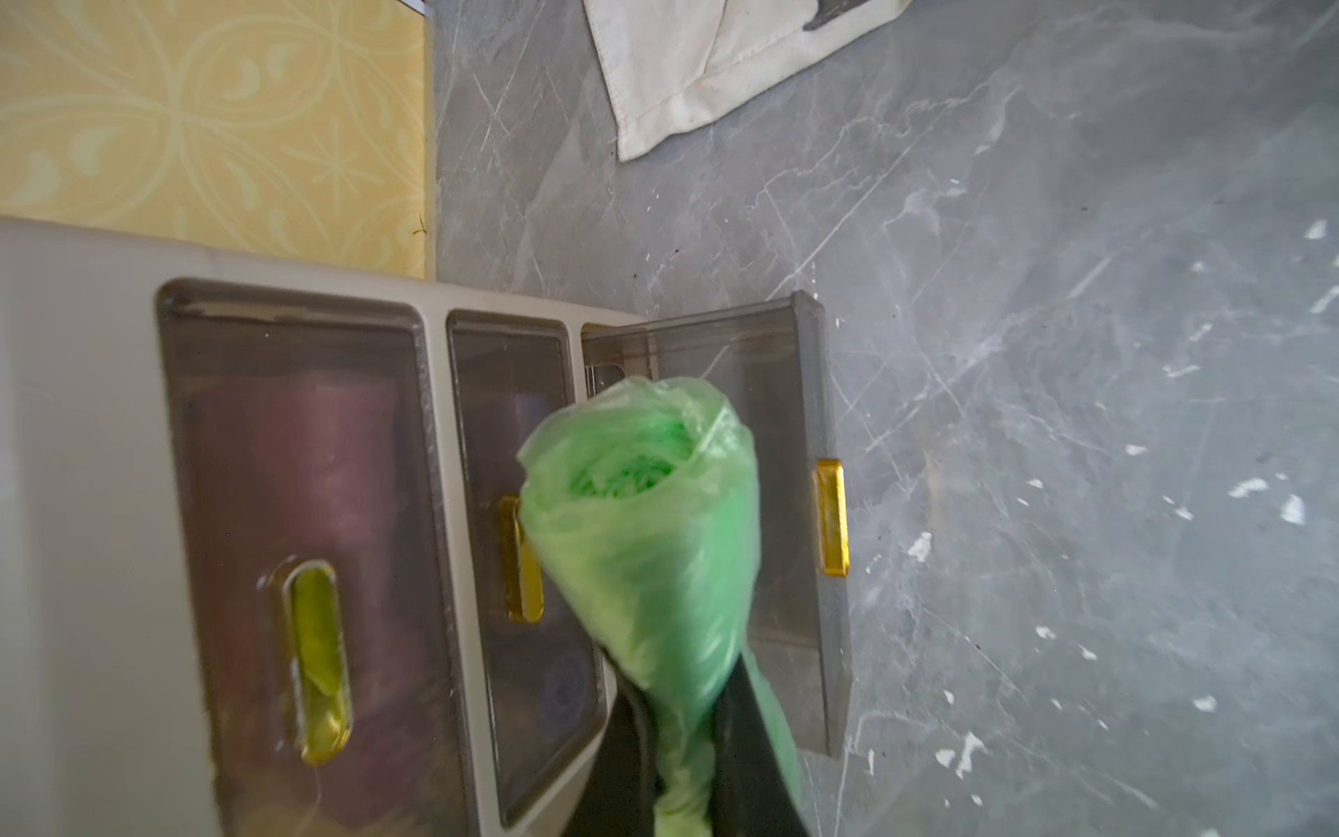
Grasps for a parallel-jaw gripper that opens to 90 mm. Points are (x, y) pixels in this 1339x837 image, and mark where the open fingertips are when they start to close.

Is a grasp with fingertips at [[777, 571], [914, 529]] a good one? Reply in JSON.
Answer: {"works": true}

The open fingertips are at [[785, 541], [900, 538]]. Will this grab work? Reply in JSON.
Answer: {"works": true}

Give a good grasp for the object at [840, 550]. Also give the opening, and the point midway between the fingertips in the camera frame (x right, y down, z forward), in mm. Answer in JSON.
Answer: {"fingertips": [[804, 554], [882, 561]], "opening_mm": 35, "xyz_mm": [80, 68, 223]}

